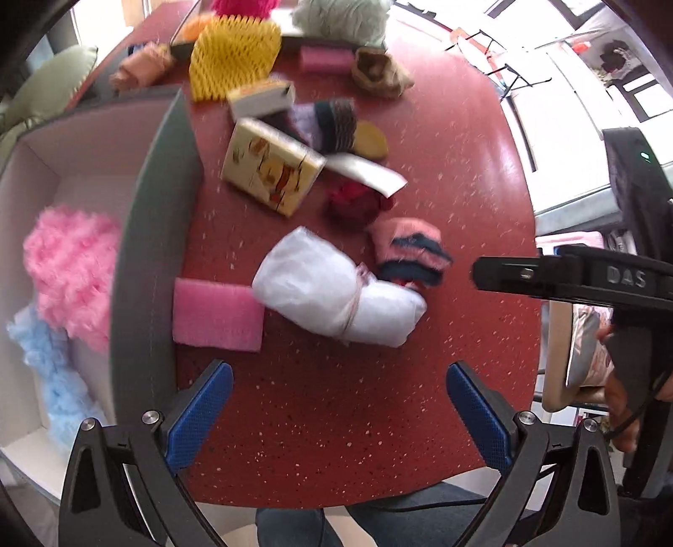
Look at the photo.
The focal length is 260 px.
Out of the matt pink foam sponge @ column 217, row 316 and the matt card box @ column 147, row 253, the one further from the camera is the matt pink foam sponge.
